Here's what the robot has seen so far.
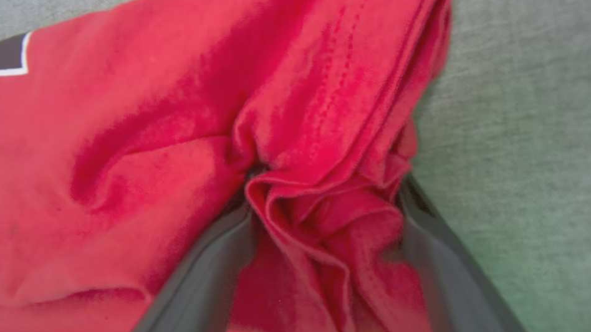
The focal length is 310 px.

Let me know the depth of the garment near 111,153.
10.7 cm
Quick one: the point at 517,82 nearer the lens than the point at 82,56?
yes
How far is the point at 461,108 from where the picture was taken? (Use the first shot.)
7.9 cm
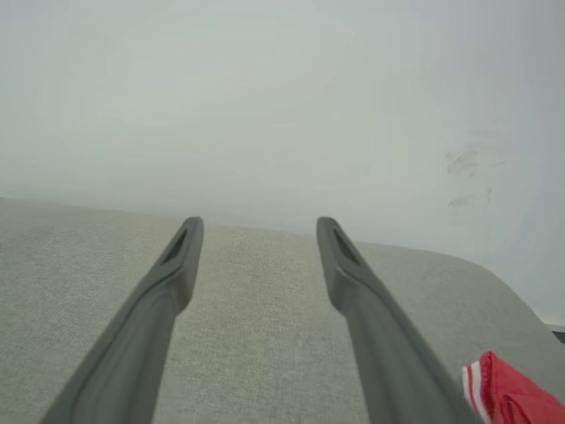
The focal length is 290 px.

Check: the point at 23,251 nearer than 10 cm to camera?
no
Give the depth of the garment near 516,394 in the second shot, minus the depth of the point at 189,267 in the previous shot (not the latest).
15.9 cm
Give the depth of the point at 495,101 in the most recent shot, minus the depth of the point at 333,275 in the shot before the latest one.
45.5 cm
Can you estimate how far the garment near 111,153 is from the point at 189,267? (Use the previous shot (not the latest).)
5.8 cm
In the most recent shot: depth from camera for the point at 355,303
8.1 cm
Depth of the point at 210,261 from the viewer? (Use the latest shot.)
38.3 cm
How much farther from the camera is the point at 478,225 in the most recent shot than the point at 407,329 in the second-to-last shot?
57.2 cm
